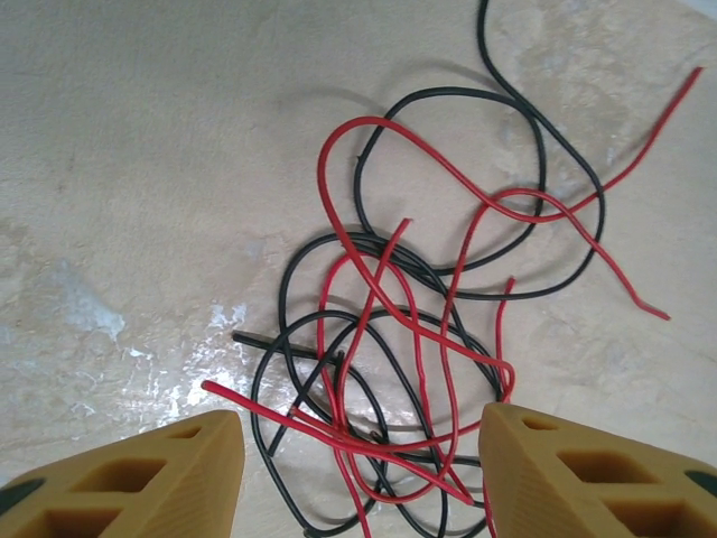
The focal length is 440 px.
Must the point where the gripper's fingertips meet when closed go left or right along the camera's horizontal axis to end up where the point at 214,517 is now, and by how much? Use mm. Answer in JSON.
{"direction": "left", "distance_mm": 26}

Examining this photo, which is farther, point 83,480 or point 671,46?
point 671,46

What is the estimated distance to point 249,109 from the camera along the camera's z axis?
0.174m

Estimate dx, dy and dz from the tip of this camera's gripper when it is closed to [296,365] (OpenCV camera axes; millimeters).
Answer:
(-28, 12, 109)

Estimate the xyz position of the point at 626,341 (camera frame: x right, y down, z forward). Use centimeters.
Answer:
(17.0, 4.7, 26.9)

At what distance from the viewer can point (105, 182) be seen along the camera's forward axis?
16.3 centimetres

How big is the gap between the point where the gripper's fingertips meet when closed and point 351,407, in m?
0.127

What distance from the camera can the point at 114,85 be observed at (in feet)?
0.518

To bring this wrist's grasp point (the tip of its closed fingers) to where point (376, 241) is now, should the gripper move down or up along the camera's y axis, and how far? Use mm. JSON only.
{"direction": "up", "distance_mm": 45}

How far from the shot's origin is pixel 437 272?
21.3cm

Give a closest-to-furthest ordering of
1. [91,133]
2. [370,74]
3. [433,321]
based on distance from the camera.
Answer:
1. [91,133]
2. [370,74]
3. [433,321]

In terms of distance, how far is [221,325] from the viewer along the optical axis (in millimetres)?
187

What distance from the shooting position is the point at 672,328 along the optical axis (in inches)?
11.06

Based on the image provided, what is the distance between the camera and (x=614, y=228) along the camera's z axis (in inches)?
9.75

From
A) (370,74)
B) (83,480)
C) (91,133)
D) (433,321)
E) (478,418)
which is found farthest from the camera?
(478,418)

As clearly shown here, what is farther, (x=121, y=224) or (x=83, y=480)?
(x=121, y=224)

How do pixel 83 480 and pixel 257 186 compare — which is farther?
pixel 257 186

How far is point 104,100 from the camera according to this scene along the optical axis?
6.21 inches

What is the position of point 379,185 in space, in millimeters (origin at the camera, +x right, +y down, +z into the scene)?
(11, -36, 198)

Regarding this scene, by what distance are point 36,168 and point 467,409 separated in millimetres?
226

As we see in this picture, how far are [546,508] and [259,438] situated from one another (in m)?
0.156

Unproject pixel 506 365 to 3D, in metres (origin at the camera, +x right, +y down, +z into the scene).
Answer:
(0.081, 0.053, 0.232)

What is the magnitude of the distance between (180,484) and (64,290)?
5.27 inches

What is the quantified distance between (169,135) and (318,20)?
0.075 metres

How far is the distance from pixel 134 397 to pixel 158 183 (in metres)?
0.089

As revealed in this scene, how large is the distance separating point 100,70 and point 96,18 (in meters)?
0.017

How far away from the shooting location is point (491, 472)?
0.087 meters
